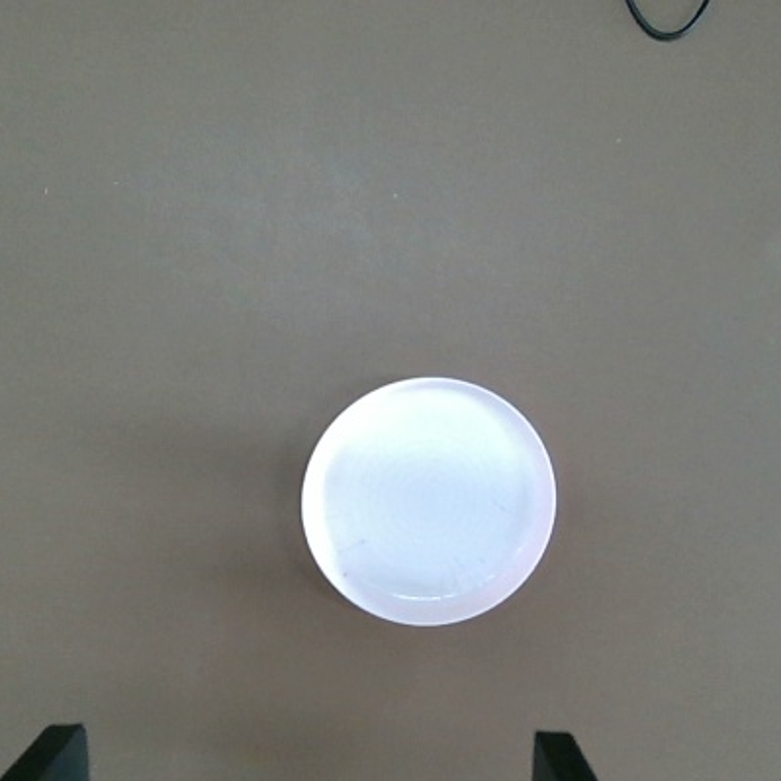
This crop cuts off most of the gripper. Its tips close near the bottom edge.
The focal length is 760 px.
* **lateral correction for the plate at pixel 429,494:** 62 mm to the right
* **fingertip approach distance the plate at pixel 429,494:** 407 mm
